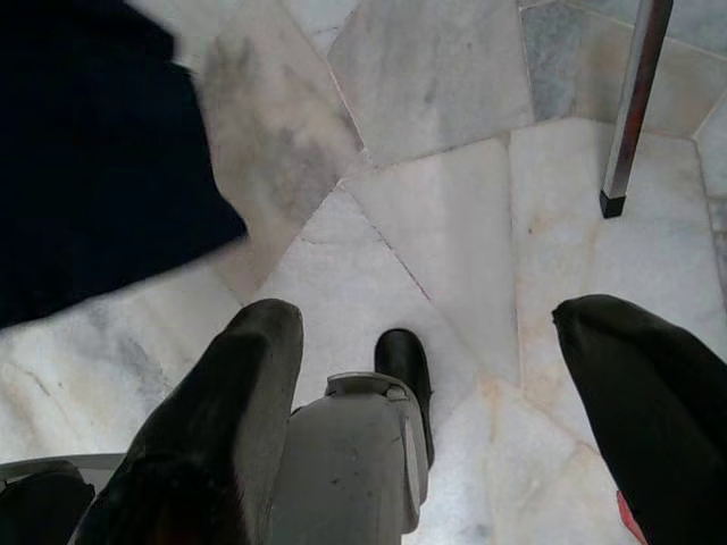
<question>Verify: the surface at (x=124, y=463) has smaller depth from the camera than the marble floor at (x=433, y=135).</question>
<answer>yep</answer>
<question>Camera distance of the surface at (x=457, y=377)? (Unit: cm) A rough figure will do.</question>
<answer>62</answer>
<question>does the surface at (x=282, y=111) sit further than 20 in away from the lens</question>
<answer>yep</answer>
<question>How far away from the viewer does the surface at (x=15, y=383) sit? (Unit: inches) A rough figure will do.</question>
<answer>29</answer>
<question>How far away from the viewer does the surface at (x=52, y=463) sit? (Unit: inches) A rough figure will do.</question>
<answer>12</answer>
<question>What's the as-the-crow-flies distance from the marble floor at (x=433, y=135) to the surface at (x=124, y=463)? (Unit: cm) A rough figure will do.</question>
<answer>62</answer>
